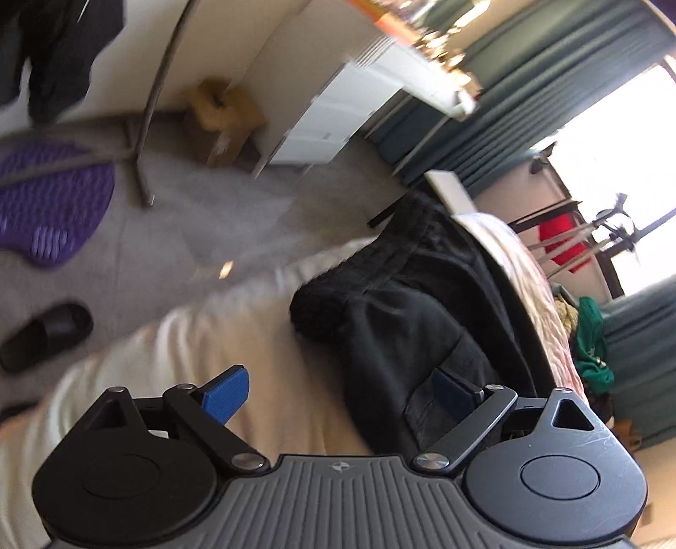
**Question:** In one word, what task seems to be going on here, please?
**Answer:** Folding

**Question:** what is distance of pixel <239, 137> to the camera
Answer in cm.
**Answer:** 103

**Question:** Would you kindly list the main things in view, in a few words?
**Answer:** Dark garment, bed, slipper, purple mat, cardboard box, white desk, curtains, gripper.

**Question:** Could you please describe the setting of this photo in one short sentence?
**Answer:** It looks like a bedroom with a bed, a grey floor and curtains by a bright window.

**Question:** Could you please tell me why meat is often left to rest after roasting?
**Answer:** Resting helps the meat keep its juices when it is cut.

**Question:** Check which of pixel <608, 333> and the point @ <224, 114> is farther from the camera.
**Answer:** pixel <608, 333>

